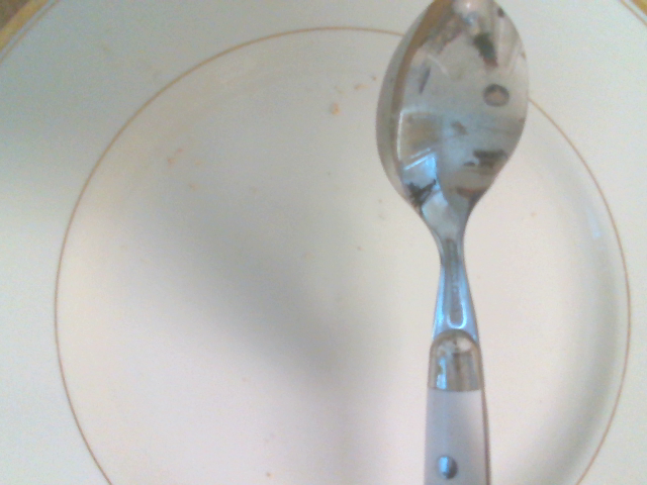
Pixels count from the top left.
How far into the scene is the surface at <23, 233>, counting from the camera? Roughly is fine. about 7 inches
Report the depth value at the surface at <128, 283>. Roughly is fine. about 7 inches
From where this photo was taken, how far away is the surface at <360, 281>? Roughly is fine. about 7 inches
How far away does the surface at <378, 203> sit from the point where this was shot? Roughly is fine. about 8 inches
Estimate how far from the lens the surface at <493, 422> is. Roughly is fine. about 7 inches
